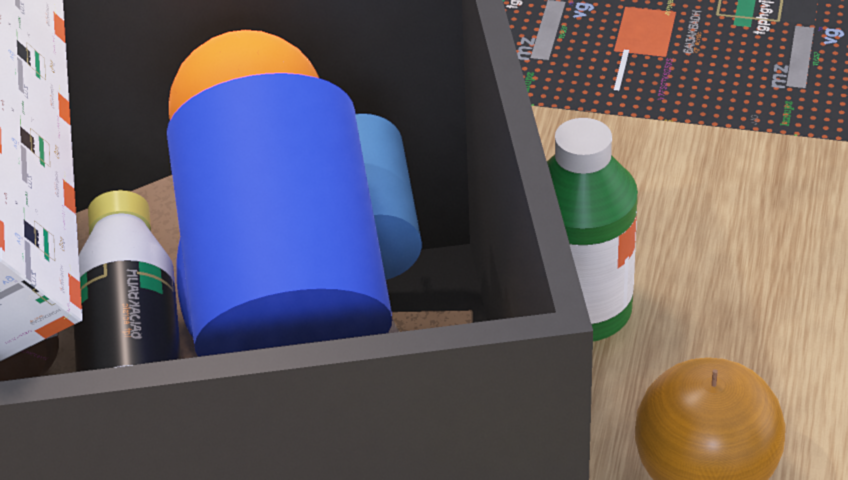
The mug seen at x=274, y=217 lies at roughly 855 millimeters from the camera.
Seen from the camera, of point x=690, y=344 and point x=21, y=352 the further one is point x=690, y=344.
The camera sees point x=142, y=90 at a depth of 1064 millimeters.
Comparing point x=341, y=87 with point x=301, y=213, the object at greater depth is point x=341, y=87.
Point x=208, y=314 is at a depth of 853 millimeters.
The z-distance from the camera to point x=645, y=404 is 1010 millimeters.
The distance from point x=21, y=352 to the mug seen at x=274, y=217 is 154 millimeters.
